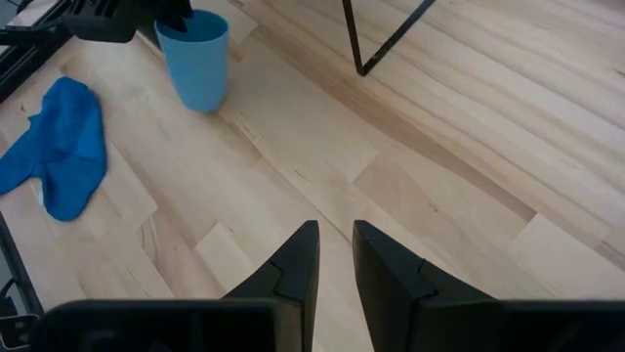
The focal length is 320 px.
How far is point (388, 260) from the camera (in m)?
0.074
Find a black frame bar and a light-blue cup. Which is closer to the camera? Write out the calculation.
Black frame bar: at (363, 68), depth ≈ 39.2 cm
Light-blue cup: at (193, 49), depth ≈ 33.5 cm
Compare the depths: 33.5 < 39.2
Closer to the camera: light-blue cup
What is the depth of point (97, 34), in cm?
25.6
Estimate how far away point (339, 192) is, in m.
0.353
